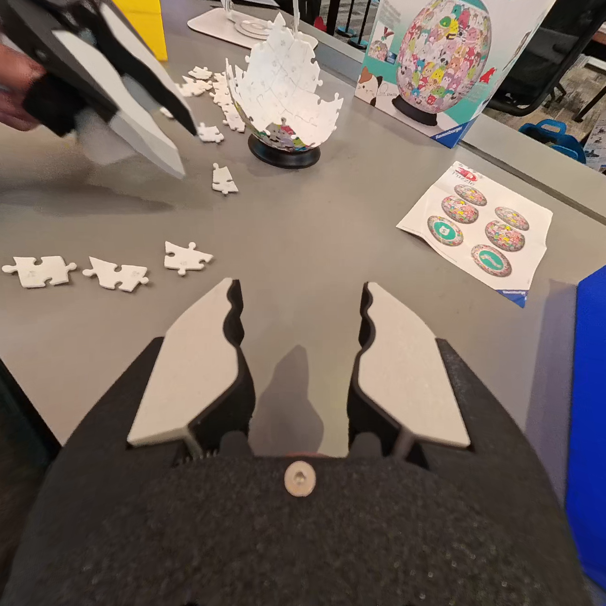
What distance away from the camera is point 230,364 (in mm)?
78

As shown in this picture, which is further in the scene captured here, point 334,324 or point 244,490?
point 334,324

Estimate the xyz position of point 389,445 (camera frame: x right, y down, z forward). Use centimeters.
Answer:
(2.3, 3.7, 6.7)

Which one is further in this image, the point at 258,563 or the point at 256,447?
the point at 256,447

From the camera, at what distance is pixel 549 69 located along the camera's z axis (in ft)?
3.88

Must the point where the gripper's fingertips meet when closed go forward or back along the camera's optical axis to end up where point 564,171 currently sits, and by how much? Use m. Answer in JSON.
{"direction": "forward", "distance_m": 0.284}

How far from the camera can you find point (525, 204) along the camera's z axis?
1.151ft

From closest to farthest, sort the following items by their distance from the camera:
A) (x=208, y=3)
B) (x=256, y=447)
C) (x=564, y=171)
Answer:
(x=256, y=447) < (x=564, y=171) < (x=208, y=3)

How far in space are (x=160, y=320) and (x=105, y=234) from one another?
0.10 meters

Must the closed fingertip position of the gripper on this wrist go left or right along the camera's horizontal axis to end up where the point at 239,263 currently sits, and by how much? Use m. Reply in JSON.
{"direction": "left", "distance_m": 0.055}

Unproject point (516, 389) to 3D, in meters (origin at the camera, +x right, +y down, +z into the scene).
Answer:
(0.170, 0.069, 0.203)

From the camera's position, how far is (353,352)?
196mm

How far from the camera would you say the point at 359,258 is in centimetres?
24.8

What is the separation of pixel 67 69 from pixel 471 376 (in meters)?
0.25

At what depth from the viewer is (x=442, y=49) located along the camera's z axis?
338 mm

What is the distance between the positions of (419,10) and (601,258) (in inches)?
15.39

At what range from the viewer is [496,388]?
20.0 centimetres

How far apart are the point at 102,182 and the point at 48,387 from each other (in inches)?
7.50

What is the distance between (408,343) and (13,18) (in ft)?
0.81

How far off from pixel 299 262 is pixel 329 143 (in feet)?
0.71

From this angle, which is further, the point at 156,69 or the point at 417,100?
the point at 417,100

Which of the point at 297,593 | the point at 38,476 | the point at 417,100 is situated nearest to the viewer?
the point at 297,593

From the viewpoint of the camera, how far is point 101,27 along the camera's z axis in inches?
7.12

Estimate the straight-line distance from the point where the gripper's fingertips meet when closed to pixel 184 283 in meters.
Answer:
0.11

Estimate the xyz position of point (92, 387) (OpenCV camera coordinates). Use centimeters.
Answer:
(-12.8, 5.1, 15.4)

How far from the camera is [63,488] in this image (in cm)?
5.0

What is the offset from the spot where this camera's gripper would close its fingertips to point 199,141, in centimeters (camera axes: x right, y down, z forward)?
(-12.1, -18.0, 15.6)
